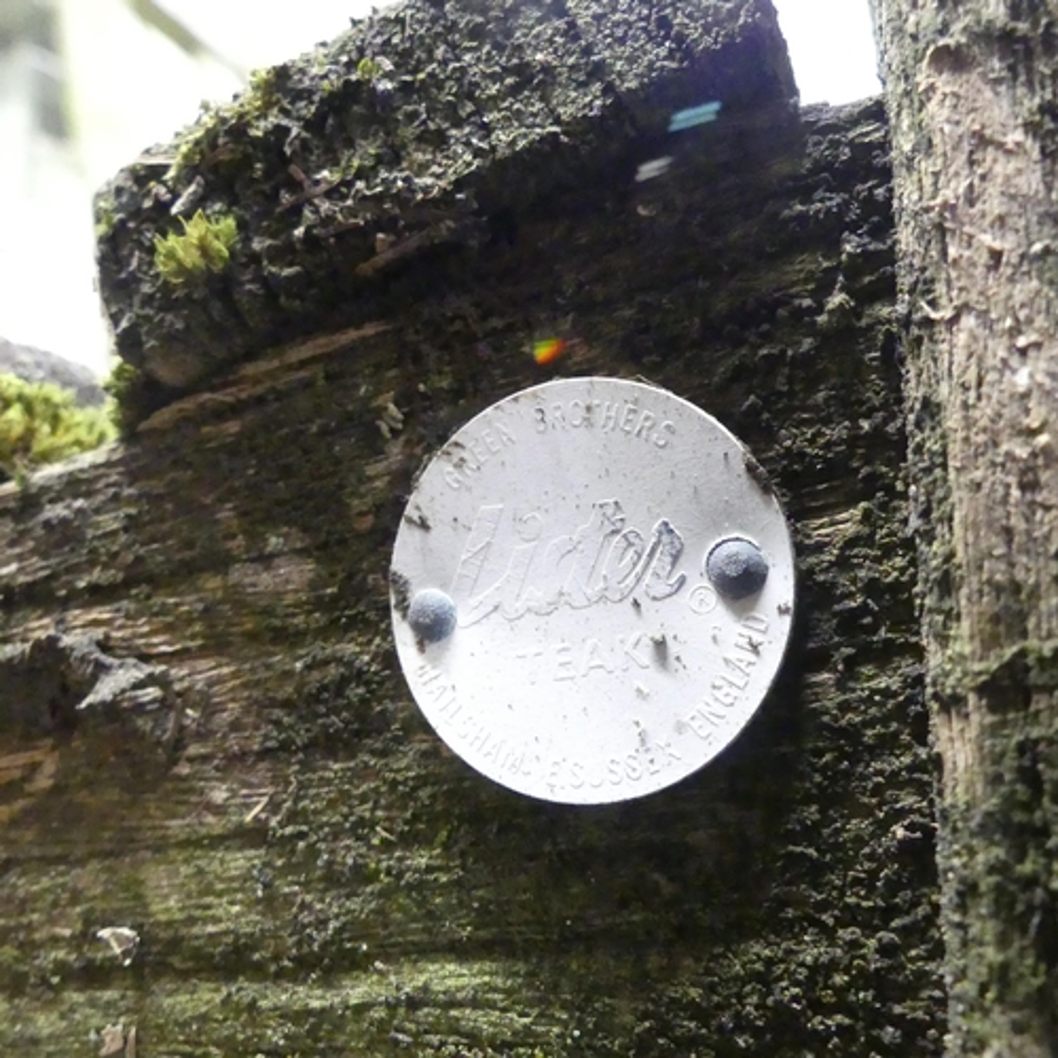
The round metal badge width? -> 3.8 centimeters.
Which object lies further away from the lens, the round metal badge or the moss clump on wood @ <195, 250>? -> The moss clump on wood.
